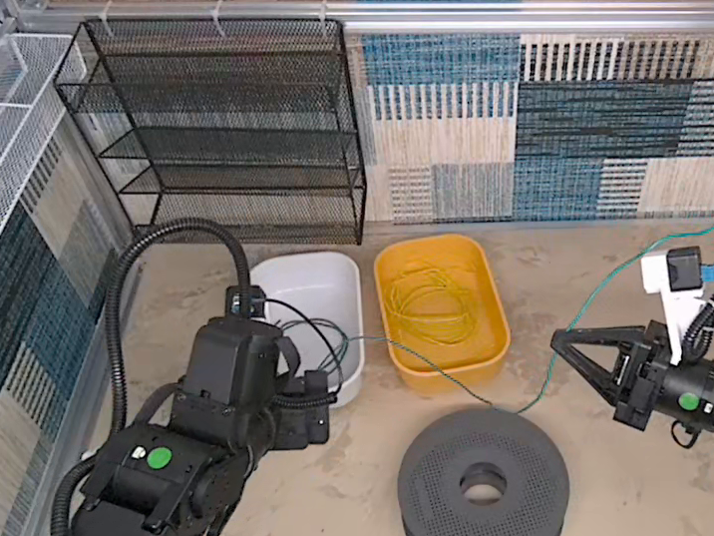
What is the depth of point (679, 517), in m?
0.919
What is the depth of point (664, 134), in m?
1.167
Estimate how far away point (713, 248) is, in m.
1.219
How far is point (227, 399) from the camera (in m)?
0.540
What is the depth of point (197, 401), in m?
0.544
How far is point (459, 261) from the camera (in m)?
1.146
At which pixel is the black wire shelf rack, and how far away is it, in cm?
(219, 131), 113.0 cm
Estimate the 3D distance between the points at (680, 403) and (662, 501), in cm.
35.5
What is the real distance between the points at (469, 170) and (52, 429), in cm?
70.8
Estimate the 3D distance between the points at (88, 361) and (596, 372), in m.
0.822
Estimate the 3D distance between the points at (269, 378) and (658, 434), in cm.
60.1
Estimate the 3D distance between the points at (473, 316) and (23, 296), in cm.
59.6
